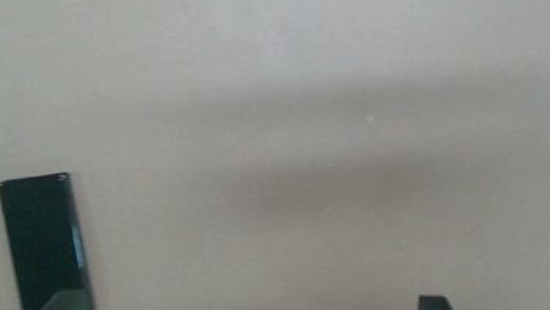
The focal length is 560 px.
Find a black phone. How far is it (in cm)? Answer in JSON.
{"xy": [39, 210], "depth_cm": 56.2}
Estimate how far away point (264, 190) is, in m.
0.555
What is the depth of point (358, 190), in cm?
55.2
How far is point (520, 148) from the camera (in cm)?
54.2
